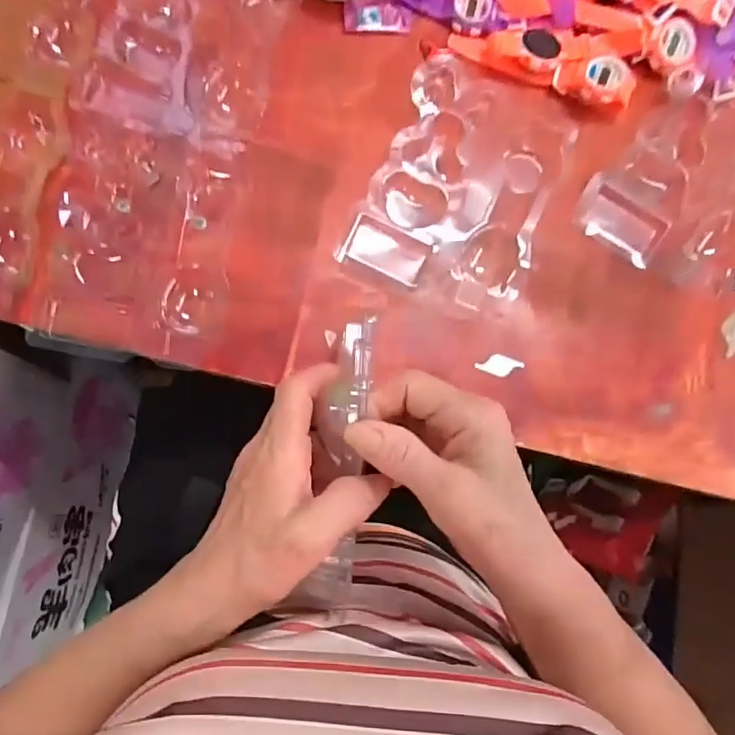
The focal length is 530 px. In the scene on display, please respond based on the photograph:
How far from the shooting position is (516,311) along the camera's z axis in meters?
0.424

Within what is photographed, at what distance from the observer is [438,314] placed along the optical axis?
41.8 centimetres

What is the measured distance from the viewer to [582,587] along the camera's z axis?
26.2 centimetres

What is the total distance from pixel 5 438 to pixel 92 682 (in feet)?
1.434

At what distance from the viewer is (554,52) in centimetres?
46.9

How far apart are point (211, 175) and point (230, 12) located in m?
0.133

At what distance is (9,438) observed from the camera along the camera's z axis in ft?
1.876

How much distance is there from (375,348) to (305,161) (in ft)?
0.505

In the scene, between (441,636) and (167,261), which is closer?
(441,636)

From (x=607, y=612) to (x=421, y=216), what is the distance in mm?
293

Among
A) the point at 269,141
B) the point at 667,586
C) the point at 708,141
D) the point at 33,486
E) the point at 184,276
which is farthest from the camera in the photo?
the point at 667,586

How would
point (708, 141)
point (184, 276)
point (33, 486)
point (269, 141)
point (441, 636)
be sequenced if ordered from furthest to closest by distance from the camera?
1. point (33, 486)
2. point (708, 141)
3. point (269, 141)
4. point (184, 276)
5. point (441, 636)

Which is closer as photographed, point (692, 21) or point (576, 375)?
point (576, 375)

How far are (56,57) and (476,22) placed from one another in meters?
0.327

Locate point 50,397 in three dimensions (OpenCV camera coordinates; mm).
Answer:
(-417, 41, 659)

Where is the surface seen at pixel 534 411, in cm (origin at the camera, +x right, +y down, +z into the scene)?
(12.3, 3.6, 41.3)

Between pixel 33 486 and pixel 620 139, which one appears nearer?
pixel 620 139

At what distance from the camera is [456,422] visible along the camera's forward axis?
0.249 metres

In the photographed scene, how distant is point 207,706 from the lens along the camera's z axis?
197 mm

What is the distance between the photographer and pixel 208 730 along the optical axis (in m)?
0.181

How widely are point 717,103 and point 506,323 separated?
25.0 centimetres

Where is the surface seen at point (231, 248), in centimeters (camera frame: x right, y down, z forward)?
(-10.4, -8.6, 40.2)

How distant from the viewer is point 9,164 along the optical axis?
385mm
